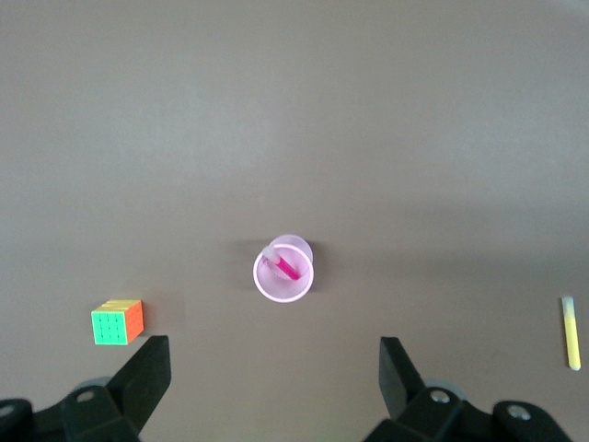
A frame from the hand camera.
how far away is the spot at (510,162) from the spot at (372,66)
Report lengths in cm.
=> ~27.4 cm
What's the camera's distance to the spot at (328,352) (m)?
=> ~0.645 m
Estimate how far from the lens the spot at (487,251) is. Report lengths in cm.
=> ~60.0 cm
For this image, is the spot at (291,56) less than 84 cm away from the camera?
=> Yes
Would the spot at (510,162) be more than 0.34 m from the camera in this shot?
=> Yes
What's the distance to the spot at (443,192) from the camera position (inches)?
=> ~23.3 in
